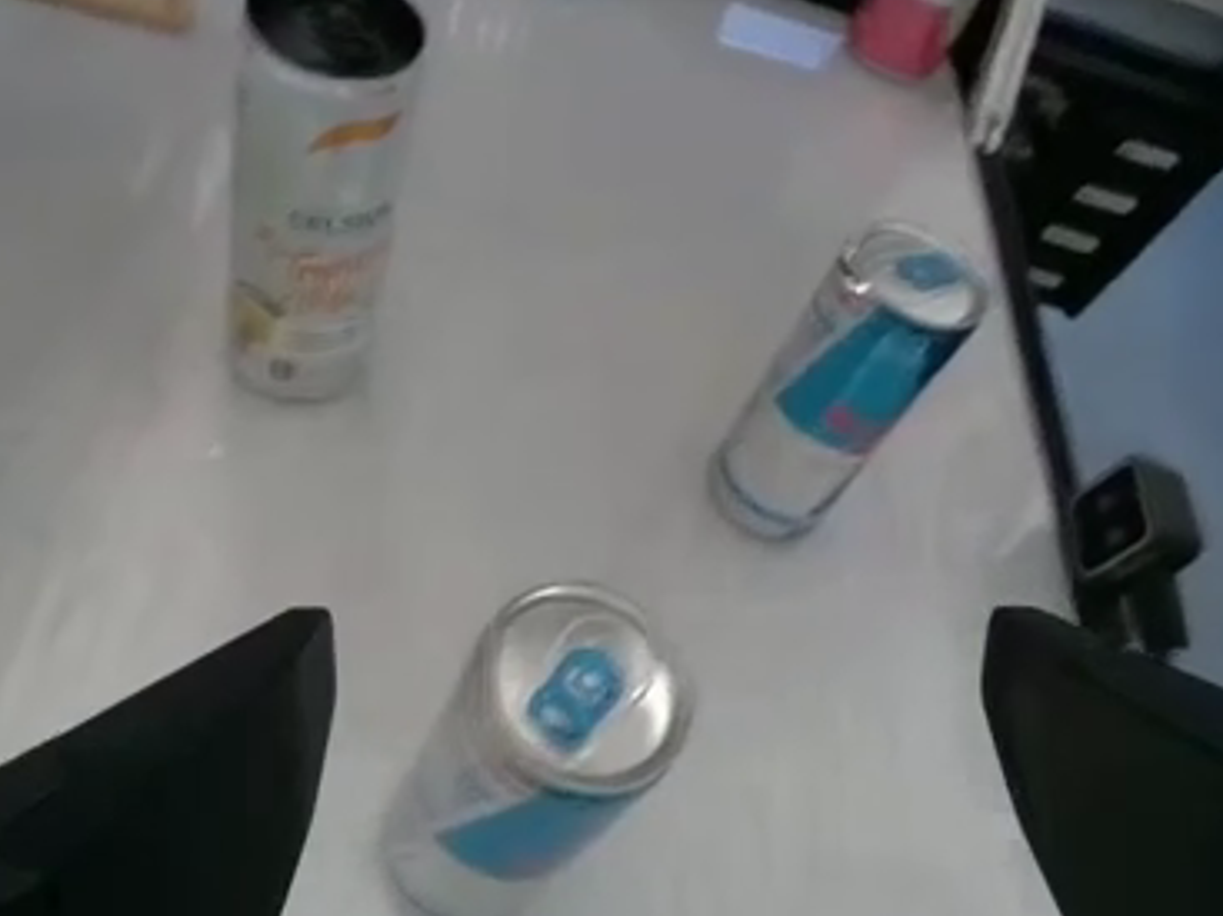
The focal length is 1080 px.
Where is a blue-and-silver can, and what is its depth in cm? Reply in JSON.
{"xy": [898, 304], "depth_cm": 35.0}
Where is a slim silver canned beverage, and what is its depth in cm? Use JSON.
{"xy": [558, 734], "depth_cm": 23.2}
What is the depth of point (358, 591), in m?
0.388
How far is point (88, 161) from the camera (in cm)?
47.2
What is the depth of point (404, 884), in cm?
32.0
